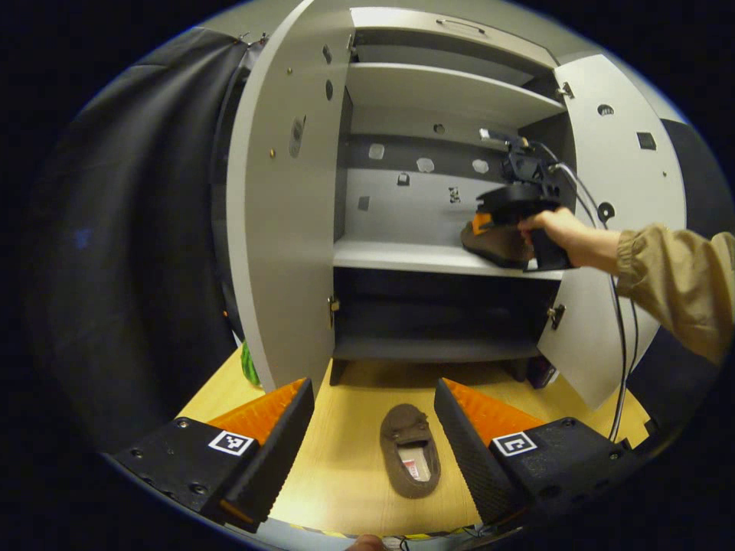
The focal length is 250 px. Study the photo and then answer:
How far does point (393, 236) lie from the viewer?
665mm

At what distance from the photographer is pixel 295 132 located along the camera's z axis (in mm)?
178

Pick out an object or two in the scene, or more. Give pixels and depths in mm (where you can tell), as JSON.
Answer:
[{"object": "wooden floor", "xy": [345, 490]}, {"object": "shoe cabinet", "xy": [292, 191], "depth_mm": 205}]

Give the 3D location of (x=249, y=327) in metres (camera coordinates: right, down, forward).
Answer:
(-0.089, 0.043, 0.165)

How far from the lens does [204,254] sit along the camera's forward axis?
0.628 metres

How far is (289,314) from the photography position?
228 mm

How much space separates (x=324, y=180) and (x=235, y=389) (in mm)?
513

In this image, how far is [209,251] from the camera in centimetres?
65.2

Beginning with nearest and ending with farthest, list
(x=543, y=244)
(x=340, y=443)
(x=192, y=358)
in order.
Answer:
(x=543, y=244) → (x=340, y=443) → (x=192, y=358)

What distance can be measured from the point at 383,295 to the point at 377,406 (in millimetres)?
349

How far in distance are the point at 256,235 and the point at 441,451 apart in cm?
46.0

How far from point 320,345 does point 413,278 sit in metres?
0.381

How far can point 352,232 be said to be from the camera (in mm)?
669

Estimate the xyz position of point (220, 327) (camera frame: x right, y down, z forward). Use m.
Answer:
(-0.504, 0.199, 0.710)

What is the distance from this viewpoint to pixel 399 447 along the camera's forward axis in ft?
1.055

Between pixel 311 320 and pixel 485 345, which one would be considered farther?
pixel 485 345

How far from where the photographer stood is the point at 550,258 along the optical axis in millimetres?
238

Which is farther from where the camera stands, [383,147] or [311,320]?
[383,147]
